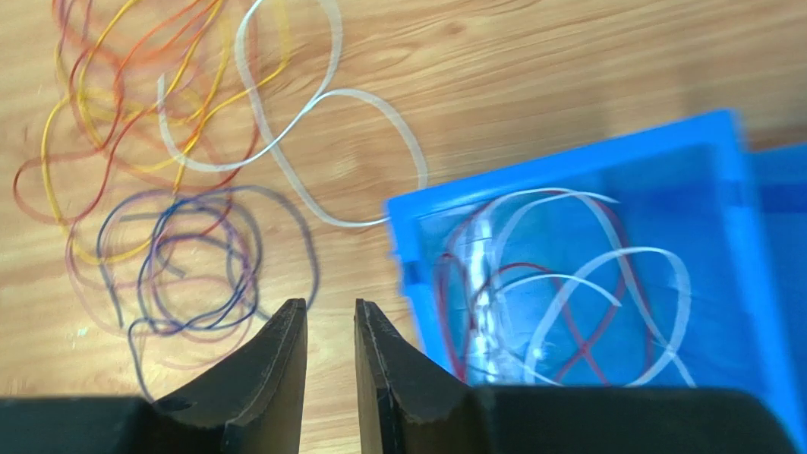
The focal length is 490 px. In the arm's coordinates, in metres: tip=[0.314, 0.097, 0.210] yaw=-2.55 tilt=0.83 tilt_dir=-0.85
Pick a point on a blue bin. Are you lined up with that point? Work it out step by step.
Blue bin: at (692, 215)
Where the gripper would land if it went straight down: (372, 262)
Error right in the image ~ 0.160 m
Error up in the image ~ 0.030 m
Image right, in the arm's axes = (cos(yaw), sin(yaw)) = (cos(-2.55), sin(-2.55)) = (-0.830, -0.558)
Image up, in the arm's axes = (-sin(yaw), cos(yaw)) = (0.558, -0.830)
Move = error right * image right + error up * image up = 0.160 * (-0.830, -0.558) + 0.030 * (0.558, -0.830) = (-0.116, -0.114) m
Target = tip + move = (0.314, 0.097) + (-0.116, -0.114) = (0.198, -0.017) m
Length of the move = sqrt((-0.116)**2 + (-0.114)**2) = 0.163 m
Lined up (within 0.02 m)? 0.163 >= 0.02, so no
